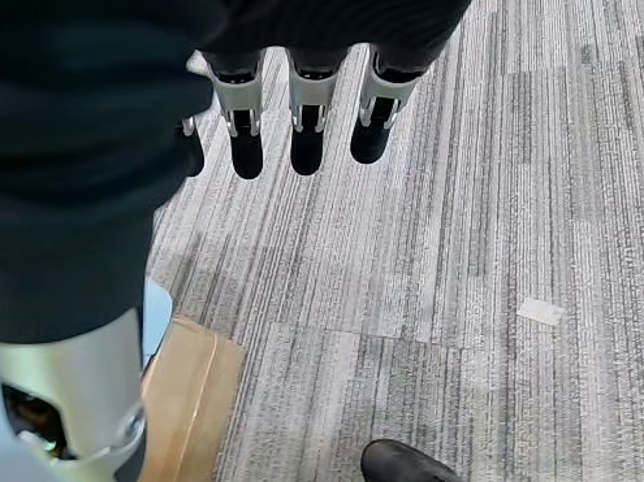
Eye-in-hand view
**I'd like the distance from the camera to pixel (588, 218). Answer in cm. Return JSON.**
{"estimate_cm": 58.2}

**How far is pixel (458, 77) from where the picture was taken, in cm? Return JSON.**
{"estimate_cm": 73.9}

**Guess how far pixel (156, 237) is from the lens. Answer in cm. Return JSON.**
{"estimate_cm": 79.1}

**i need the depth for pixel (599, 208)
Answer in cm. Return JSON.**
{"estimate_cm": 58.5}

